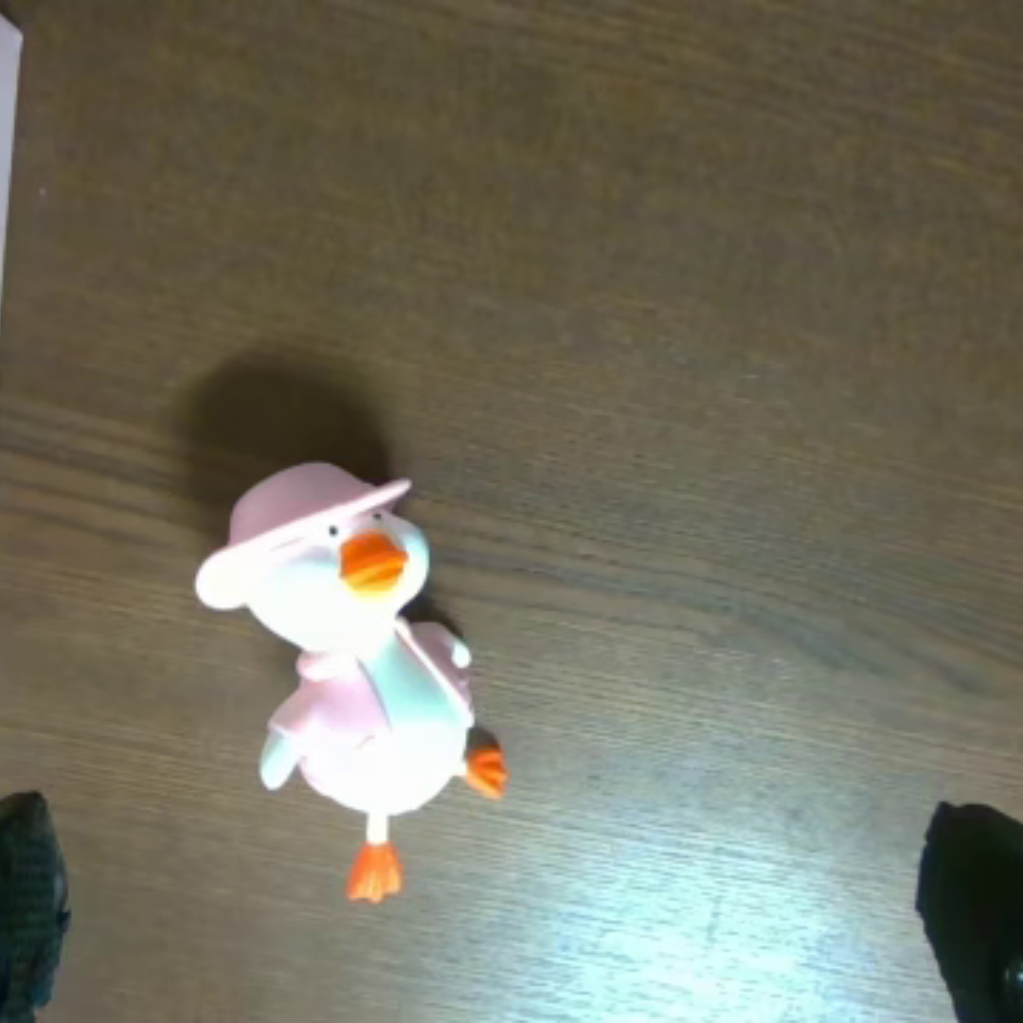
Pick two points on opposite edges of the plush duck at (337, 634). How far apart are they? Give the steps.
Physical size ≈ 10.4 cm
Opposite edges: (282, 474), (400, 815)
Size in pixels = √((400 - 282)² + (815 - 474)²) = 361 px
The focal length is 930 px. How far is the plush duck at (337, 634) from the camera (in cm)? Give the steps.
Distance from the camera = focal length · physical size / size in pixels = 930 · 10.4 / 361 = 26.8 cm
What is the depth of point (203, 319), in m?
0.286
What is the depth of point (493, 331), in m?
0.294
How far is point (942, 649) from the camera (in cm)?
32.0
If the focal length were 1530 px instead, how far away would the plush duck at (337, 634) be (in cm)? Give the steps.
Distance from the camera = focal length · physical size / size in pixels = 1530 · 10.4 / 361 = 44.1 cm
